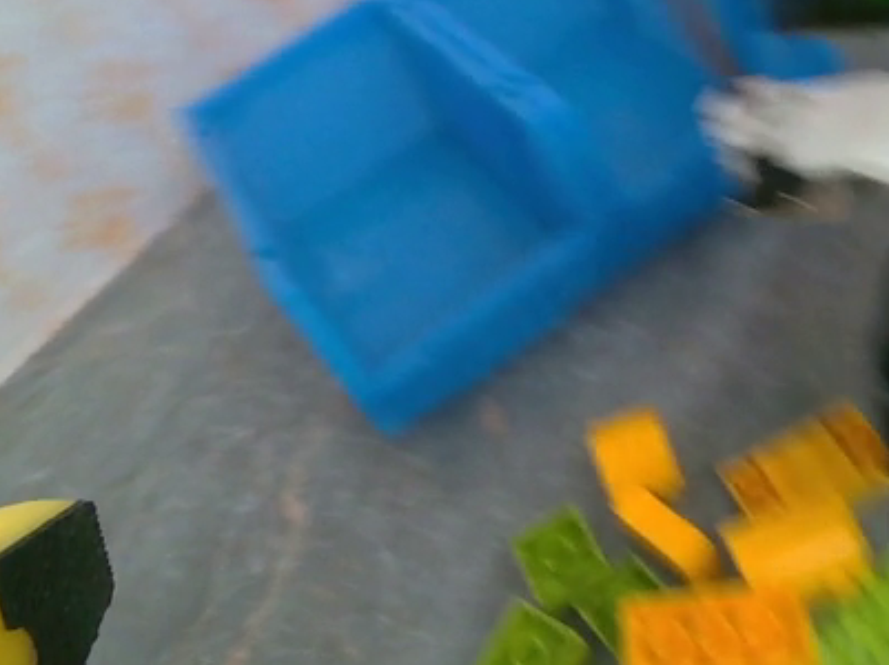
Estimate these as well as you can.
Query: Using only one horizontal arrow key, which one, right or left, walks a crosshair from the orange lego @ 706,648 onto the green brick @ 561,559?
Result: left
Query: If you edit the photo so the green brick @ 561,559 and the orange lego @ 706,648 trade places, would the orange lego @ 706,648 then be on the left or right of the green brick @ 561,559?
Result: left
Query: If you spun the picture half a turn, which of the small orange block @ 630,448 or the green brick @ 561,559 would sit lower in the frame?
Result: the small orange block
